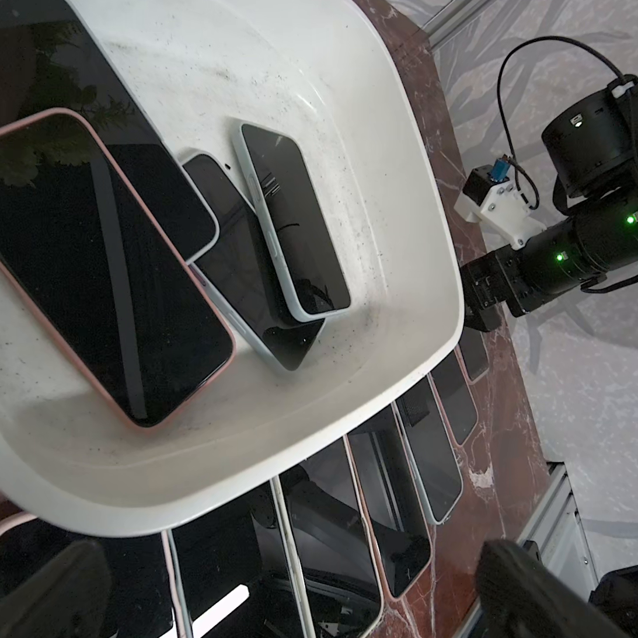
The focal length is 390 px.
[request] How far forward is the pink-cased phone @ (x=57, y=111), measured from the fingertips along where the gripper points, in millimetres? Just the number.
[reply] 157
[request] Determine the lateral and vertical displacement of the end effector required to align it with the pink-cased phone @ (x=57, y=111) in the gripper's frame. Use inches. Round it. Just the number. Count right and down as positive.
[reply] [-4, -4]
